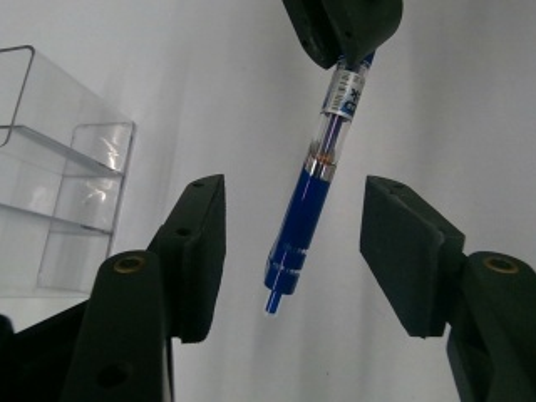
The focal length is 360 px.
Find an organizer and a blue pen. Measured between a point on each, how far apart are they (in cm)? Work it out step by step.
Organizer: pixel (25, 139), depth ~ 18.3 cm
Blue pen: pixel (287, 255), depth ~ 13.3 cm
Difference in the image plane ~ 14.0 cm
Depth difference = 18.3 - 13.3 = 5.0 cm
Straight-line distance = sqrt(difference in the image plane**2 + depth difference**2) = sqrt(14.0**2 + 5.0**2) = 14.9 cm
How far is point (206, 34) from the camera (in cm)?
26.8
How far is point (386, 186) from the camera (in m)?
0.098
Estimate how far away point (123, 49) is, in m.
0.288
